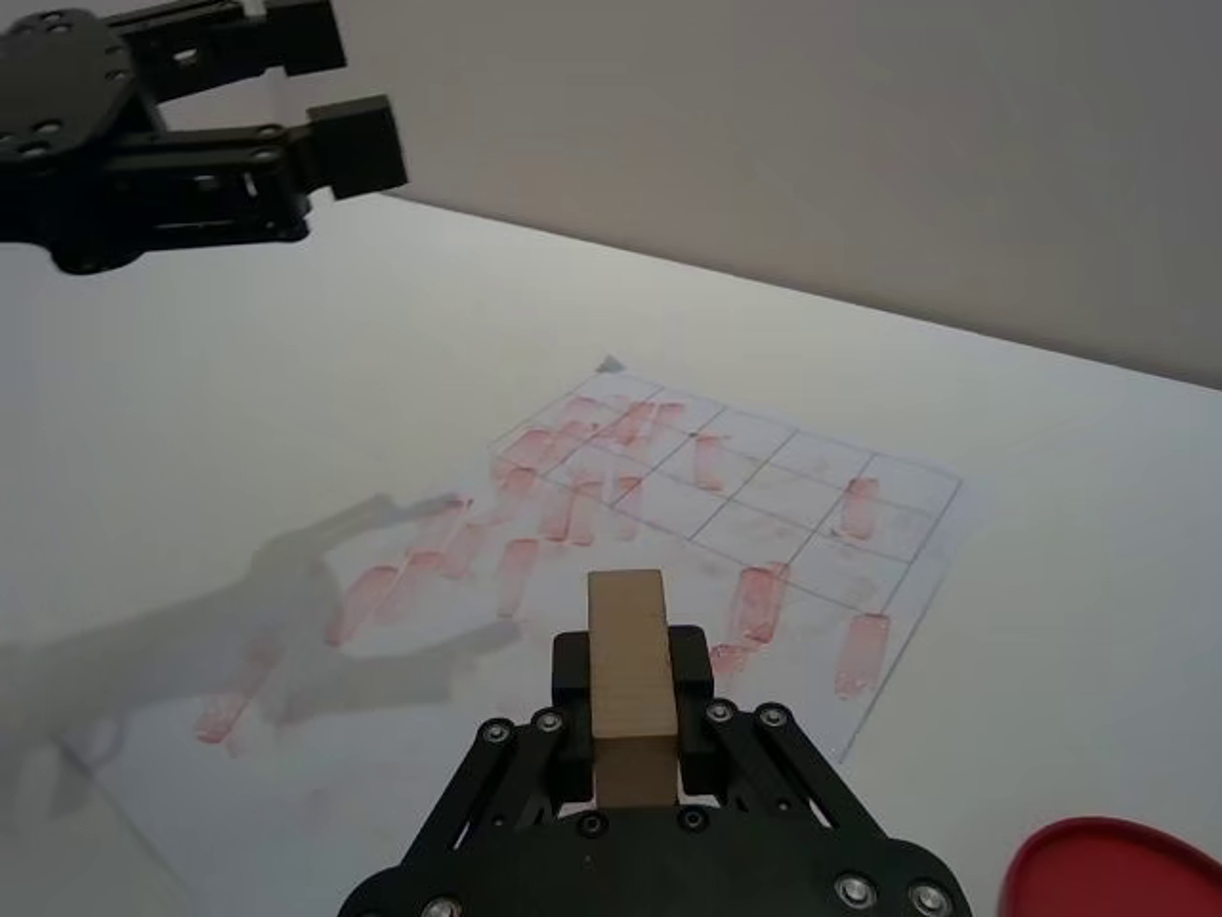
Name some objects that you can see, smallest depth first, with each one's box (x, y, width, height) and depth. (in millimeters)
1. red plate: [1001, 818, 221, 99], 187 mm
2. white paper sheet: [69, 373, 893, 544], 225 mm

